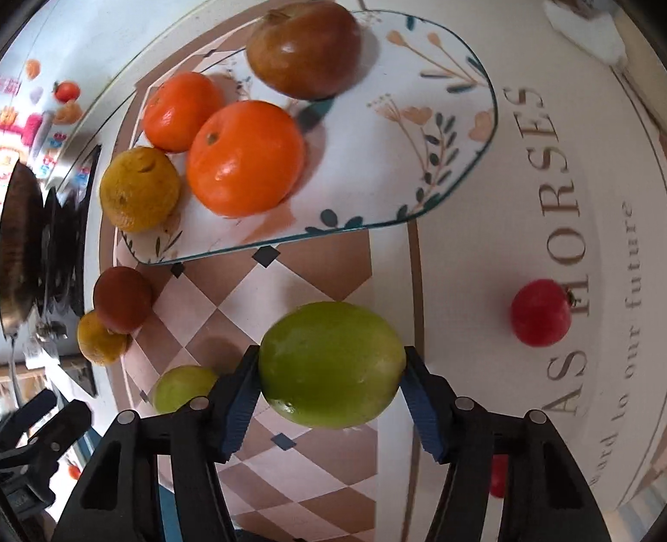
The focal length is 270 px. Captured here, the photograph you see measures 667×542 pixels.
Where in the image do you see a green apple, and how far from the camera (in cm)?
(331, 362), 8.8 cm

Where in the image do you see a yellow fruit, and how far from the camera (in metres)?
[139, 188], 0.125 metres

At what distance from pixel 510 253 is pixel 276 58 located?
5.87 inches

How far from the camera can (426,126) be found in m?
0.118

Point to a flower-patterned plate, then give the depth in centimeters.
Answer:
(418,131), 12.0 centimeters

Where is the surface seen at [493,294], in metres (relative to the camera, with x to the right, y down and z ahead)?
(0.079, 0.011, 0.114)

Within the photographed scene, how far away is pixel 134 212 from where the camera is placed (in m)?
0.130

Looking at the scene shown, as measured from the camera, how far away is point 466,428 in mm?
60

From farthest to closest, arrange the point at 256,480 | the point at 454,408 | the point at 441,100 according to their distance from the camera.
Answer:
the point at 256,480
the point at 441,100
the point at 454,408

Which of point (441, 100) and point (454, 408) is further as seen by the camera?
point (441, 100)

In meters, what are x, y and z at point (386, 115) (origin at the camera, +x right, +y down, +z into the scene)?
(0.029, -0.086, 0.127)

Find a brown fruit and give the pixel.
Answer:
[305, 49]

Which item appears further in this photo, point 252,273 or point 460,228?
point 252,273

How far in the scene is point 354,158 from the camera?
0.131 m

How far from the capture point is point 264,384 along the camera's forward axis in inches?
3.79

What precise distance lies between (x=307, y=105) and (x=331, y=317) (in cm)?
13.0

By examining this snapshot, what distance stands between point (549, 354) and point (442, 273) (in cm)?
7.7

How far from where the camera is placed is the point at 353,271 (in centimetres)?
13.7

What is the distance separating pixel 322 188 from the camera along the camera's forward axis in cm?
13.5

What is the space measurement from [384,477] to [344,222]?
148 millimetres

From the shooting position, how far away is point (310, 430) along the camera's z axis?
0.141 m
